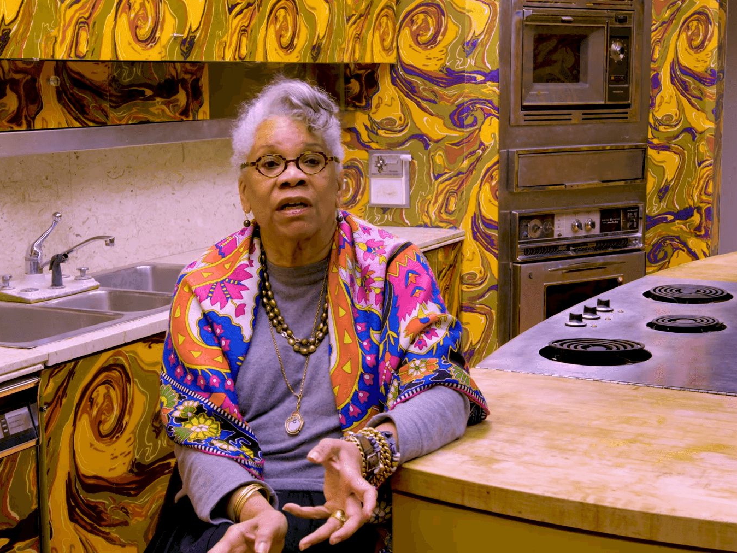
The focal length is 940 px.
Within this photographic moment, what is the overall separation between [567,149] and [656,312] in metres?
1.66

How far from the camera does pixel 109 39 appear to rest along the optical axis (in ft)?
8.15

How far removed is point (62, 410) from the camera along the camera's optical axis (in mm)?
2101

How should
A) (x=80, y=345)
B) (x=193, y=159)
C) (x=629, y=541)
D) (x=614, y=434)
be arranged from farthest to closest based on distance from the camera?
(x=193, y=159) > (x=80, y=345) > (x=614, y=434) > (x=629, y=541)

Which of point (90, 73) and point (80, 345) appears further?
point (90, 73)

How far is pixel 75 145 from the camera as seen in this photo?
2.74m

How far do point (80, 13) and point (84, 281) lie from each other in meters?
0.80

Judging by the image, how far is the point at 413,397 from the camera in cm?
146

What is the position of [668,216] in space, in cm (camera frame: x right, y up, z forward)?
(135, 27, 423)

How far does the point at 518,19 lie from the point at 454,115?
44 cm

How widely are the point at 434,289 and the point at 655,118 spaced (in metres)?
2.88

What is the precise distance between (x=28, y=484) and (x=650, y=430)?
1.31m

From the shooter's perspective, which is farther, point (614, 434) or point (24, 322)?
point (24, 322)

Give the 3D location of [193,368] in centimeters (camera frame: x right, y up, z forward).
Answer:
(-29, -15, 155)

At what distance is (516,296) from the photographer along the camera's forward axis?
3823 mm

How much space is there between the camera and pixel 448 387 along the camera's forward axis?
4.83 ft

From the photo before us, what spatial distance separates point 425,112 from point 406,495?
2.67 meters

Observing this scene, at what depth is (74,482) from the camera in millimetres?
2141

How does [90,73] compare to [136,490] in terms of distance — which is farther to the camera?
[90,73]

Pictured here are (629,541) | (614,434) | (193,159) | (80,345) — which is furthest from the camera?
(193,159)

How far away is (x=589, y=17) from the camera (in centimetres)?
378

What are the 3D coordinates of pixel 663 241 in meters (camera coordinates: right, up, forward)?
(1.34, 0.16, 4.27)

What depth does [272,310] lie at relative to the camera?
1.65 metres
